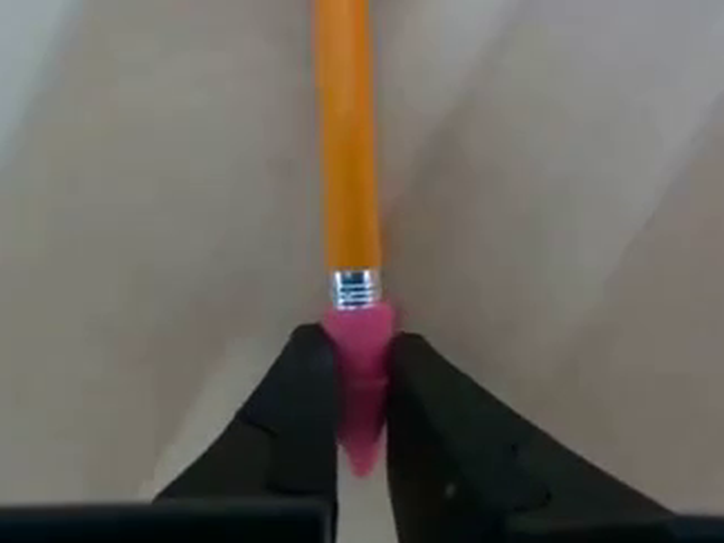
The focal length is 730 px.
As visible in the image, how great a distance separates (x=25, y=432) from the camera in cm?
11.6

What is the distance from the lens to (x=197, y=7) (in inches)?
4.25

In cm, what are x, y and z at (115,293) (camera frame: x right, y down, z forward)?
(-4.0, 0.4, 11.3)

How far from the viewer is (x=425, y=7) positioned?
0.11 metres

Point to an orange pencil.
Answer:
(343, 61)

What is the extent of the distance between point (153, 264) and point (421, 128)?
47 millimetres

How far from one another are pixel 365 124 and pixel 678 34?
0.05m

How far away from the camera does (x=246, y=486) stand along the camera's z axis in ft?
0.20

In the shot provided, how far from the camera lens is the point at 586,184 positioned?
4.26 inches

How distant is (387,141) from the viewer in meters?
0.11

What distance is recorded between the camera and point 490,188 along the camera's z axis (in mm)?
109

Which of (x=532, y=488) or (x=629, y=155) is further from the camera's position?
(x=629, y=155)

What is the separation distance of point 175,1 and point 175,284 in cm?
4.4

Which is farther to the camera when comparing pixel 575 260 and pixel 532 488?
pixel 575 260

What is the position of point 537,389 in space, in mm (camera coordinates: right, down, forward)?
(26, 18, 112)

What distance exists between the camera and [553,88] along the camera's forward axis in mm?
107
